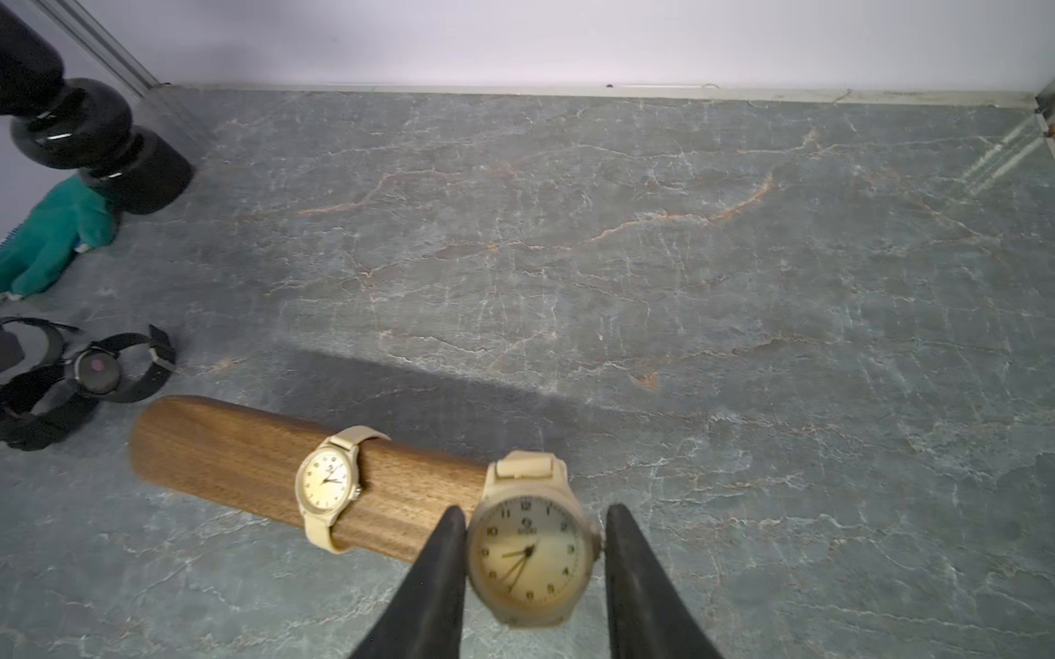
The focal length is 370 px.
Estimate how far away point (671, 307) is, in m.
0.30
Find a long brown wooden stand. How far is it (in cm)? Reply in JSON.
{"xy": [221, 451], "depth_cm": 21.4}
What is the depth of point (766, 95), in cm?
38.4
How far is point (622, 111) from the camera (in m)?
0.40
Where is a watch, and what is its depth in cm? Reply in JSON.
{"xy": [533, 545], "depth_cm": 8.0}
